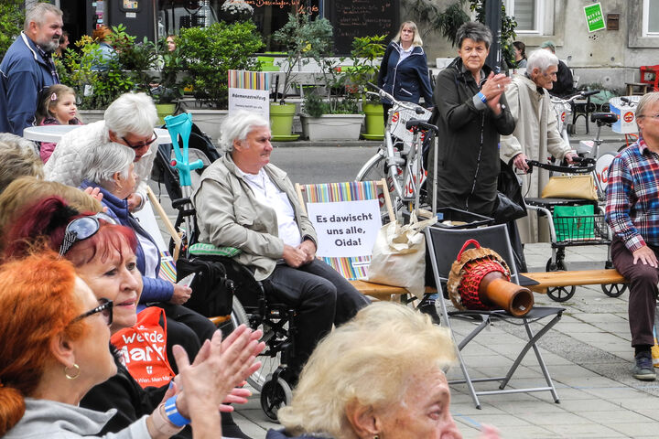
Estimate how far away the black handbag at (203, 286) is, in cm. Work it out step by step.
Edge pixels: (207, 260), (207, 318)
Real size ~ 28.2 cm
Size in the image = 318 - 260 = 58 px
Focal length ~ 1770 px
Distance from the camera = focal length * real size / size in the image = 1770 * 28.2 / 58 = 860.6 cm
